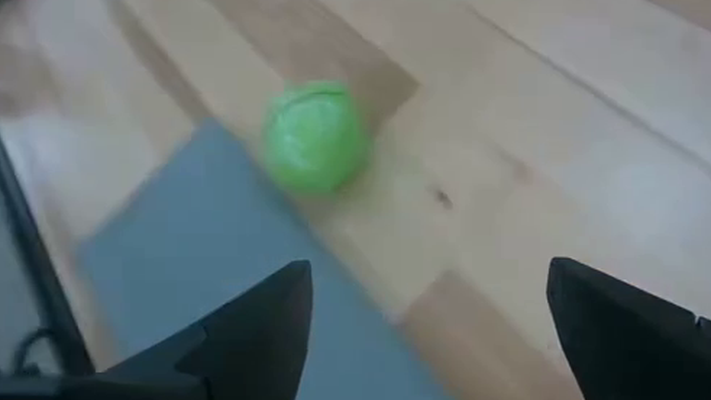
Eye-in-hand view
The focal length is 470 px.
(1) Which direction, left or right, do you sweep the light green toy to get it farther from the gripper, as the camera sees it? Return JSON.
Solution: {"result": "left"}
(2) Would a sideways shift to the camera's left take the gripper away from or toward the light green toy? Return JSON.
Solution: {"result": "toward"}
